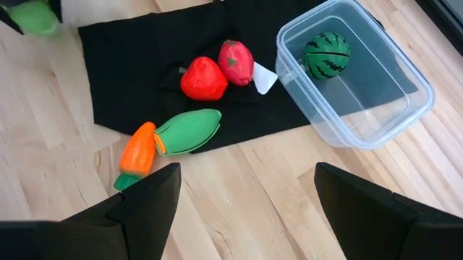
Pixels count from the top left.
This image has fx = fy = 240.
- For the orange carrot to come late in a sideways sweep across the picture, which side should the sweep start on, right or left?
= right
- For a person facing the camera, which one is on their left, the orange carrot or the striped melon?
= the striped melon
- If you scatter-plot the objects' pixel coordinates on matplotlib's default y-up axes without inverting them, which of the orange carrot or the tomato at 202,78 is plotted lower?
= the tomato
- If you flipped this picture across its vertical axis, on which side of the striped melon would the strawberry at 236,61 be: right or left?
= right
